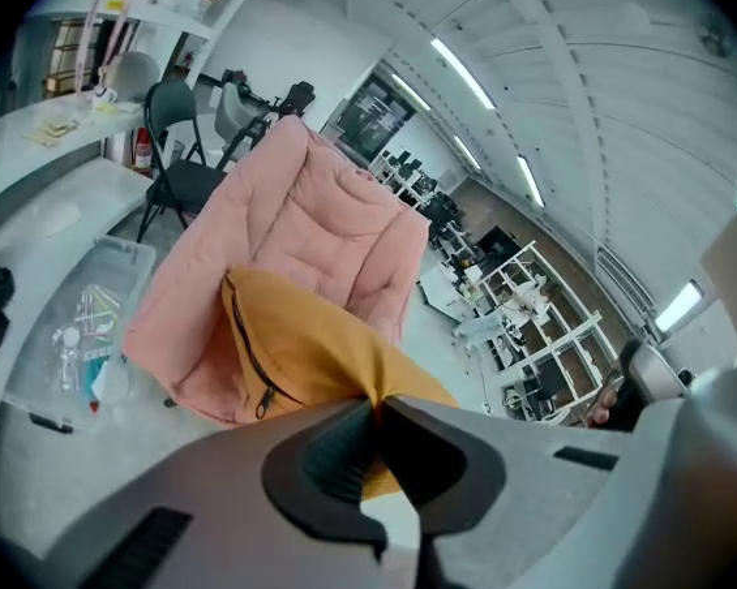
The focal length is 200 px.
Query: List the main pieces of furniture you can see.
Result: Armchair, folding chair, office chairs, desks, shelves
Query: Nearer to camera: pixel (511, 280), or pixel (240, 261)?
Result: Pixel (240, 261)
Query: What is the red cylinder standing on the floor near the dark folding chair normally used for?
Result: Putting out fires
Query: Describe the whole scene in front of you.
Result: My gripper is holding a mustard-yellow cushion with a dark zip in front of a pink padded armchair. On the left are a white counter, a dark folding chair and a clear plastic bin of small items. Behind them is a large white room with desks, shelving and long ceiling lights.
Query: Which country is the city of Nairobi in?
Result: Kenya
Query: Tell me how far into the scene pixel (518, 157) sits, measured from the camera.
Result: 237 cm
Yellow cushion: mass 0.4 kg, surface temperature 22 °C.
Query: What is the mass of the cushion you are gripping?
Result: The cushion has a mass of 0.4 kg.
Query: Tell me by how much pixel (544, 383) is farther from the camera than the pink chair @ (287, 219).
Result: 159 cm
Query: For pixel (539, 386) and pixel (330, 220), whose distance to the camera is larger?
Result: Pixel (539, 386)
